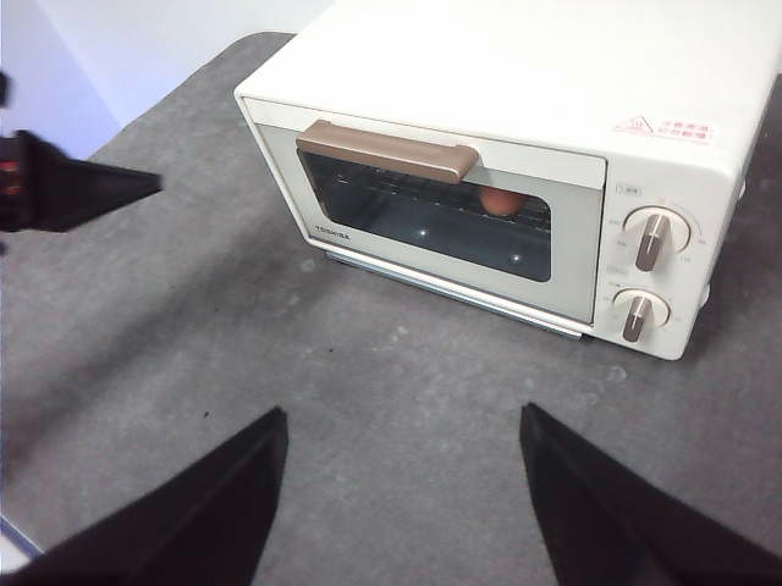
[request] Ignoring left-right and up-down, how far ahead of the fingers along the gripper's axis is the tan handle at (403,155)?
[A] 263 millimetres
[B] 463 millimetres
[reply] A
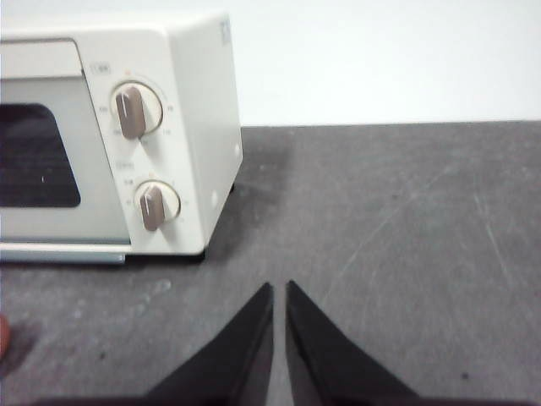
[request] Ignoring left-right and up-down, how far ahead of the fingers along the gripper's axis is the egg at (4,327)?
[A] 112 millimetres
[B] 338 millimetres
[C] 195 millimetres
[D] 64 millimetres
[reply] A
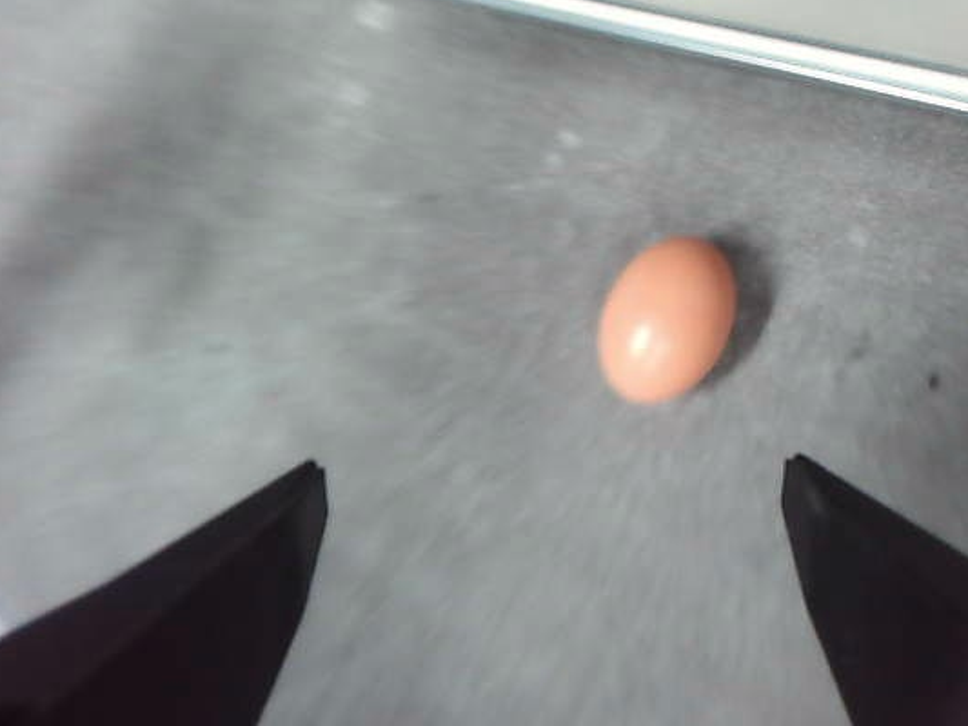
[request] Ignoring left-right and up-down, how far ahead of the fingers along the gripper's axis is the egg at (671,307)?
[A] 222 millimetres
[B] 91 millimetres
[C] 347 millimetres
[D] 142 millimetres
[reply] D
